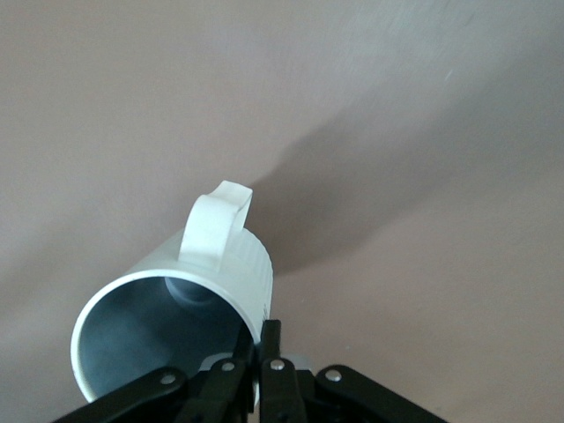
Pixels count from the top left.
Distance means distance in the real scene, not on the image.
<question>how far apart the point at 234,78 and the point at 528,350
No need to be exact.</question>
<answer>324 mm</answer>
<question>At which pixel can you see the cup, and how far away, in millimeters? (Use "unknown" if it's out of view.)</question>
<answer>232,264, 164 mm</answer>
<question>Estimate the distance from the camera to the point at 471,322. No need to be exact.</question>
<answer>281 mm</answer>
